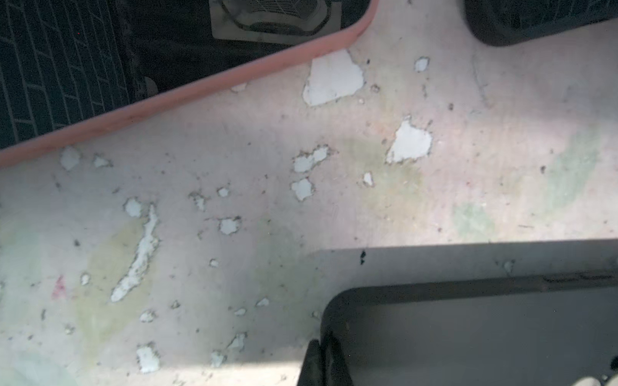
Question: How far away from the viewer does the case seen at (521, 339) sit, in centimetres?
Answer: Approximately 9.5 centimetres.

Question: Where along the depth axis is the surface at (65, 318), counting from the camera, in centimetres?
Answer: Approximately 10.4 centimetres.

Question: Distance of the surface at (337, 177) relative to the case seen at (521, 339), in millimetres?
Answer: Approximately 94 millimetres.

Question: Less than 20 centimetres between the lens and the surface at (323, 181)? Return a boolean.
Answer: True

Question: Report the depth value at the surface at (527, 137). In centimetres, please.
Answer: Approximately 9.1 centimetres.

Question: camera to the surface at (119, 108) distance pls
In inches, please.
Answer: Approximately 3.3 inches.

